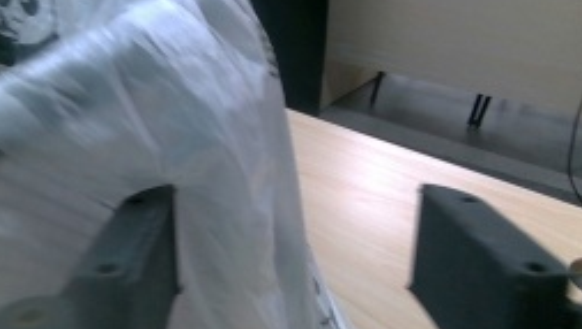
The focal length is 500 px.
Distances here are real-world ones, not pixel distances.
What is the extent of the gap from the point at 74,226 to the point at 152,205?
0.019 m

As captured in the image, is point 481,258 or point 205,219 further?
point 205,219

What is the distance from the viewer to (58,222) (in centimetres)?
9.4

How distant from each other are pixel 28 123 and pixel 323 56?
1.577 m

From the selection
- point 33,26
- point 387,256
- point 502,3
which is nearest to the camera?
point 33,26

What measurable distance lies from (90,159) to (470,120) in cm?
202.3

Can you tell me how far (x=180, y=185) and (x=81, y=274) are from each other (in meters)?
0.035

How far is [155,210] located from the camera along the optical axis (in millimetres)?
87

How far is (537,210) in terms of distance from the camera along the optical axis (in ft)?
1.569

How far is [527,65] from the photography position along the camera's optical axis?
1.534 meters

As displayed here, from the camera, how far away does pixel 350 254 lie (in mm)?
436

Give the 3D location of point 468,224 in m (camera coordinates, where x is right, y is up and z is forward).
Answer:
(0.029, -0.010, 0.085)

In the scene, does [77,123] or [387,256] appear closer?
[77,123]

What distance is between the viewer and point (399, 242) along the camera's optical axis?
1.469ft

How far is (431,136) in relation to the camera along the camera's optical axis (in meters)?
1.904

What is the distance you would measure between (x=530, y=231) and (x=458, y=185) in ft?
0.280

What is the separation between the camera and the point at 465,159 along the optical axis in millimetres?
1761

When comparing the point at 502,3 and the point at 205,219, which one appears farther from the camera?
the point at 502,3

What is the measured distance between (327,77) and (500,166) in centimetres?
75.9

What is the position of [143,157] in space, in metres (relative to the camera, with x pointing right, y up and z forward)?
(-0.029, 0.001, 0.095)

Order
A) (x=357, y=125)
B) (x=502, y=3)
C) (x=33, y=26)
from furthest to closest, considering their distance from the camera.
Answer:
(x=357, y=125)
(x=502, y=3)
(x=33, y=26)

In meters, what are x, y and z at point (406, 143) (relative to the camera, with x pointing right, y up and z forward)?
(0.416, 0.073, 1.873)

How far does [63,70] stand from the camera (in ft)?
0.286
